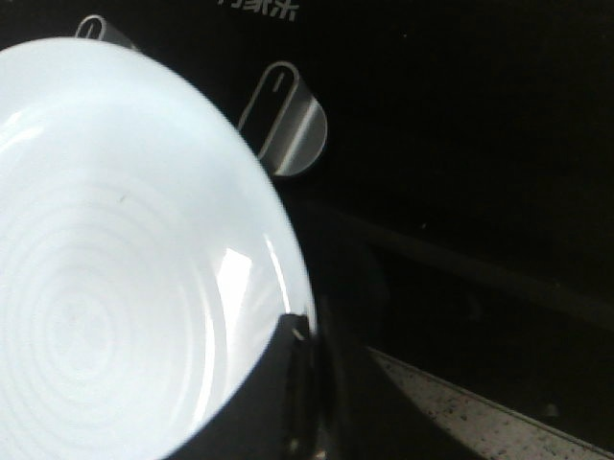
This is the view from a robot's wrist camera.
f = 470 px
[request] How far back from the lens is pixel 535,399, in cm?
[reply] Roughly 18.1 centimetres.
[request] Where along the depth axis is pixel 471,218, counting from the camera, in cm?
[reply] 19.8 centimetres or so.
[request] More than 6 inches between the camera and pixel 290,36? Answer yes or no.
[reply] yes
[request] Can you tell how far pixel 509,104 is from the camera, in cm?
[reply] 20.3 centimetres.
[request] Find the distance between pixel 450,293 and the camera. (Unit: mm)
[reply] That's 196 millimetres.
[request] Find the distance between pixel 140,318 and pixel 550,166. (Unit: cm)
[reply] Straight line: 16.6 centimetres.
